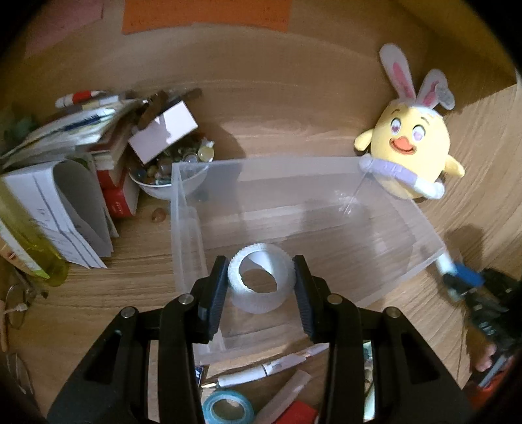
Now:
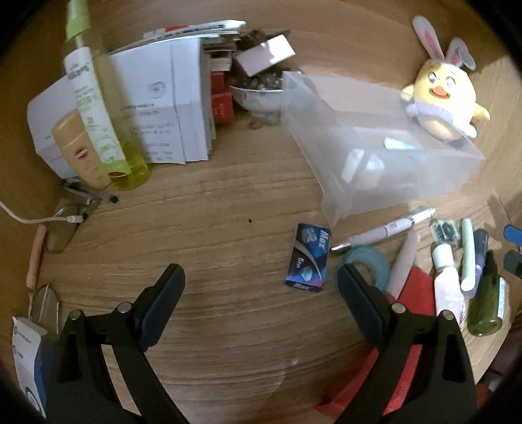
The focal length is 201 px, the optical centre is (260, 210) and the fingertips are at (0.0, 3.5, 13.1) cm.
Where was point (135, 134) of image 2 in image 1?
[47, 239]
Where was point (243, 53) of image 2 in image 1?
[138, 134]
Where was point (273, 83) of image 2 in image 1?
[168, 172]
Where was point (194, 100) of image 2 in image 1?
[71, 228]
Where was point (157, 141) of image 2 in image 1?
[63, 248]
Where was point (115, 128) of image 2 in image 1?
[27, 245]
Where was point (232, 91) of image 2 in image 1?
[130, 181]
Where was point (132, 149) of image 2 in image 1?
[48, 253]
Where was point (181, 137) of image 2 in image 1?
[77, 250]
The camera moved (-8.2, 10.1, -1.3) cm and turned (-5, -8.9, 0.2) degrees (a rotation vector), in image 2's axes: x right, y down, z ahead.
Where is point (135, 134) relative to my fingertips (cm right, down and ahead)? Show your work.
Match in image 1: (47, 239)
Lens distortion: too large to triangulate
Estimated depth ≈ 16.7 cm
Right of the camera ≈ -12.9 cm
Down from the camera ≈ -7.9 cm
From the fingertips = (right, down, depth) − fingertips = (-12.9, -7.9, 16.7) − (0.0, 3.5, 13.1) = (-12.9, -11.4, 3.6) cm
Would closing now pinch that exact spot? no
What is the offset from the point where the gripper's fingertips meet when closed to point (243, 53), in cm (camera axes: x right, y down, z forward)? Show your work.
Match in image 1: (138, 134)
Lens distortion: too large to triangulate
Estimated depth ≈ 19.1 cm
Right of the camera ≈ -2.1 cm
Down from the camera ≈ -19.4 cm
From the fingertips = (right, down, depth) − fingertips = (-2.1, -19.4, 19.1) − (0.0, 3.5, 13.1) = (-2.1, -22.9, 6.0) cm
Would closing now pinch that exact spot? no
